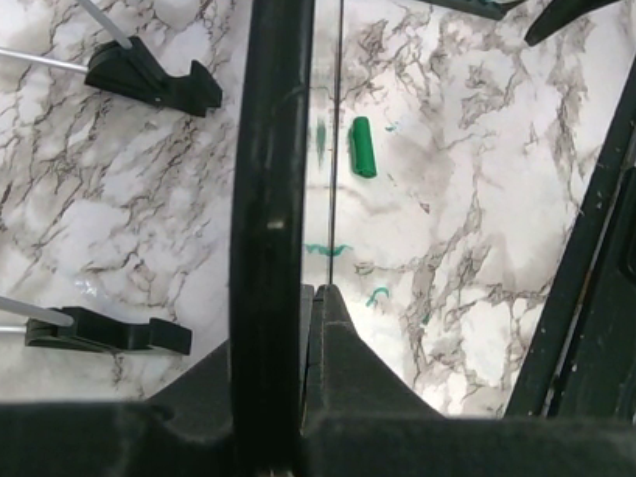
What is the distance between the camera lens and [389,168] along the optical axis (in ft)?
1.342

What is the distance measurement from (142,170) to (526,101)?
314mm

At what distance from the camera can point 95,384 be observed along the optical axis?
11.54 inches

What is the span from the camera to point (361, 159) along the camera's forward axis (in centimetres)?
39.2

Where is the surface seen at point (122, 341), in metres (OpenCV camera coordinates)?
(-0.091, 0.048, 0.286)

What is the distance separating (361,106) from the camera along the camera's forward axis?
1.372ft

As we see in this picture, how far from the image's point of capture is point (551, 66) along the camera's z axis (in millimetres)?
518

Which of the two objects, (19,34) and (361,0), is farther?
(361,0)

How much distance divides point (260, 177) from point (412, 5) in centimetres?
45.1

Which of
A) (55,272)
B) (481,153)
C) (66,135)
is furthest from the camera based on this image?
(481,153)

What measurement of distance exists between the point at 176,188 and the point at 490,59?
289 mm

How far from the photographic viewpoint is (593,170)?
0.491 metres

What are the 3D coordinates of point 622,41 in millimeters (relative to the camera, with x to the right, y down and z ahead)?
(295, -191, 576)

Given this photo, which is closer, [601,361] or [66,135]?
[66,135]

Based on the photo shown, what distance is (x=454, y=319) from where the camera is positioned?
1.269 feet

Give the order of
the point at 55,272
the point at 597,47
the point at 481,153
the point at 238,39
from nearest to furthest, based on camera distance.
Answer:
the point at 55,272 → the point at 238,39 → the point at 481,153 → the point at 597,47

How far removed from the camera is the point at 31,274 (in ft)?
0.982

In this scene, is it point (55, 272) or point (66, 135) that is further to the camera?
point (66, 135)

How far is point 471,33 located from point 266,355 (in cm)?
47.6

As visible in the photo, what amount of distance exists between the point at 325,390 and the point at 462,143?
15.09 inches

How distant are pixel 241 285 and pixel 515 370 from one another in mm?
359

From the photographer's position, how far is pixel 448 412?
362 mm

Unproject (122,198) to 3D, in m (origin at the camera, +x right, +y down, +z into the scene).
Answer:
(-0.106, -0.022, 0.330)
